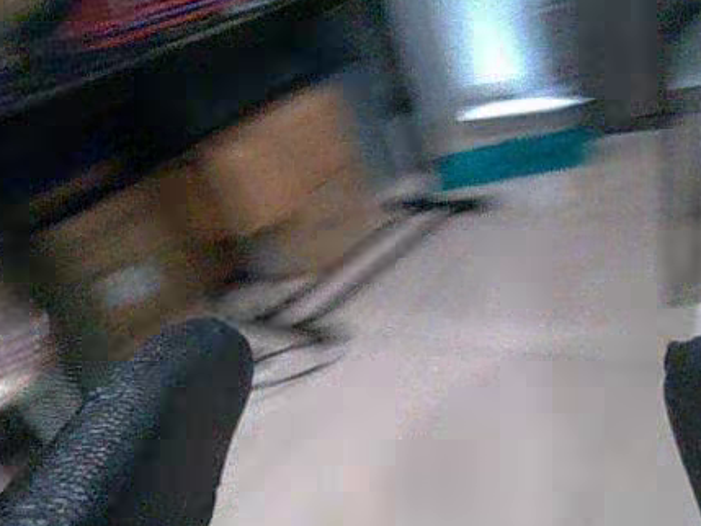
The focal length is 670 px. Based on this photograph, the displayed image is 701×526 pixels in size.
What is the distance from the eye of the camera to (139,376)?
0.259 ft

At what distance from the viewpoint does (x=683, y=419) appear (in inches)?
3.62

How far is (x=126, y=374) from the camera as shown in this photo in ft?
0.26

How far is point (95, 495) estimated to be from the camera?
63mm

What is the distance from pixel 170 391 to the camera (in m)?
0.08

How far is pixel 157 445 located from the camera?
6.9 cm
